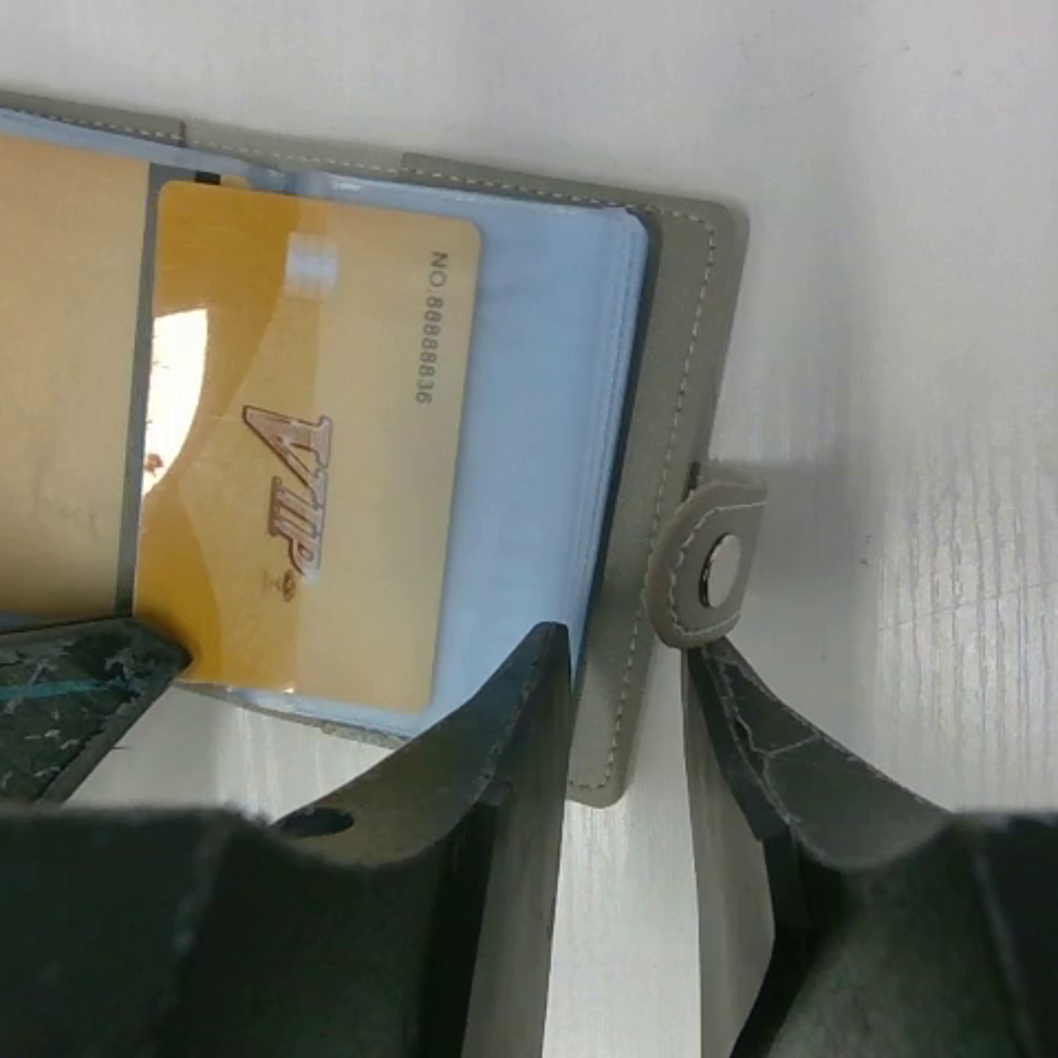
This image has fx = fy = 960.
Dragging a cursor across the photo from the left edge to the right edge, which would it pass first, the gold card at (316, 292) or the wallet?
the gold card
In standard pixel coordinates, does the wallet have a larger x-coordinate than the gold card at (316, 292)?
yes
